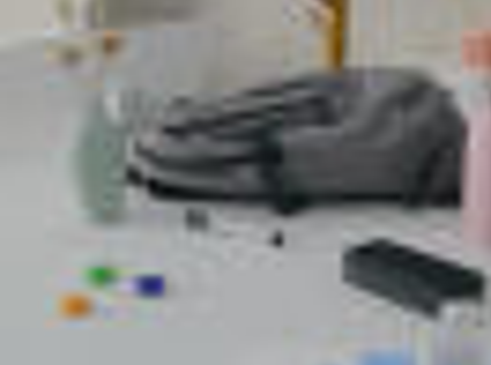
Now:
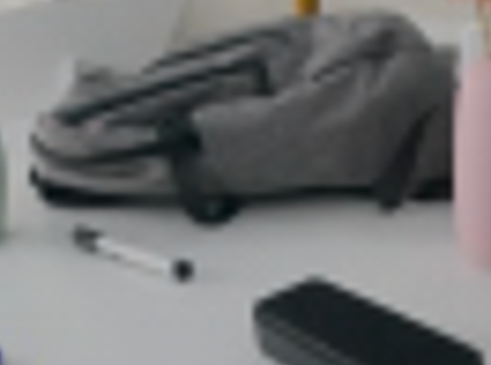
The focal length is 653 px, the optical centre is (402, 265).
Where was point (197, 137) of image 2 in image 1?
[280, 152]
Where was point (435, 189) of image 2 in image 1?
[446, 197]
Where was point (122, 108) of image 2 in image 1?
[218, 127]
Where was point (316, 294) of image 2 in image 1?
[381, 247]
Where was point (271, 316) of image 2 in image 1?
[355, 257]
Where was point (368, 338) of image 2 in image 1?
[417, 268]
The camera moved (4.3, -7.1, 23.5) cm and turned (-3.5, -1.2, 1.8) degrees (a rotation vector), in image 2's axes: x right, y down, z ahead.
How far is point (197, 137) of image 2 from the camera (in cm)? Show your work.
In image 1: (280, 152)
Lens distortion: too large to triangulate
Depth ≈ 55.7 cm
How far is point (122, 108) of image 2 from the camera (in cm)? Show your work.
In image 1: (218, 127)
Lens distortion: too large to triangulate
Depth ≈ 57.7 cm
